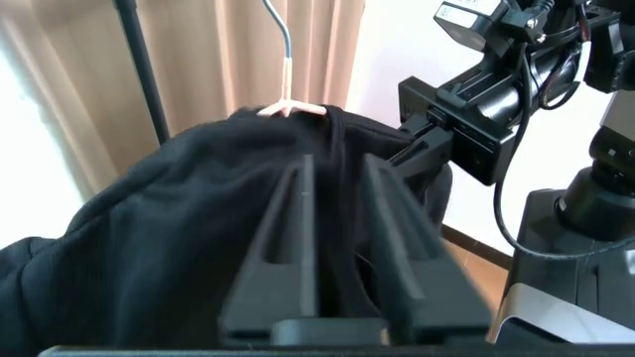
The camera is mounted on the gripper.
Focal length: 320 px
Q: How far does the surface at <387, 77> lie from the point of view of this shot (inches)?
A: 52.3 in from the camera.
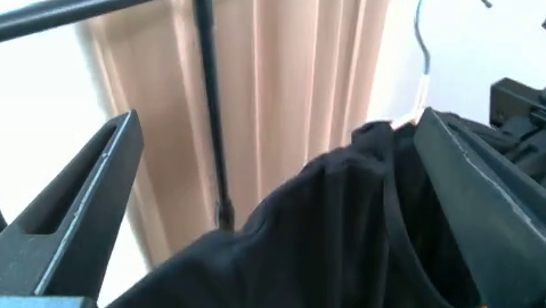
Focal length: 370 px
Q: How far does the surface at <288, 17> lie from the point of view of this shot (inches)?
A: 33.4 in from the camera.
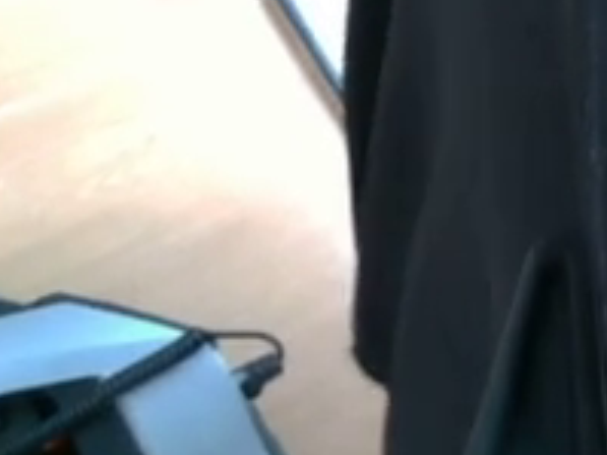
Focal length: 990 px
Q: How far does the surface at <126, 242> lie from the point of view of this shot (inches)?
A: 48.2 in from the camera.
